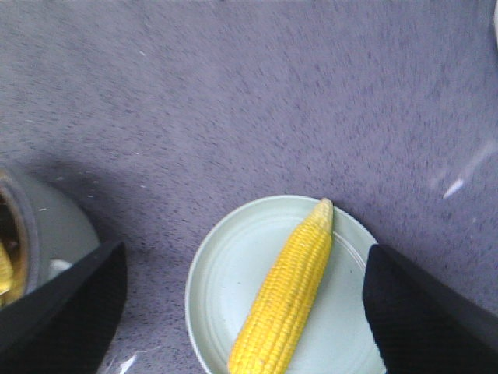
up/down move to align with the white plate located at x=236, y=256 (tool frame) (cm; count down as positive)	15
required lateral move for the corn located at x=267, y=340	right
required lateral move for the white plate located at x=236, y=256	left
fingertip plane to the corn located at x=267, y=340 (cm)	15
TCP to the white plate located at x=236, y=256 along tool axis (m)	0.24
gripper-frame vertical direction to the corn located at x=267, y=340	down
